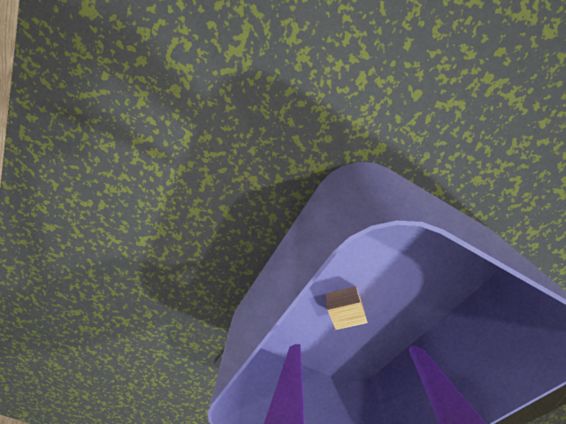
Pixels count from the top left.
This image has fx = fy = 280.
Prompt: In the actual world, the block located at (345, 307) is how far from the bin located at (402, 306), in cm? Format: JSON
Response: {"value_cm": 6.0}

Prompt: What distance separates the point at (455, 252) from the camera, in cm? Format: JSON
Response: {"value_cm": 21.5}

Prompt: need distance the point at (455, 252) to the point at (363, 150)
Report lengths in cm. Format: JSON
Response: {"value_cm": 11.1}

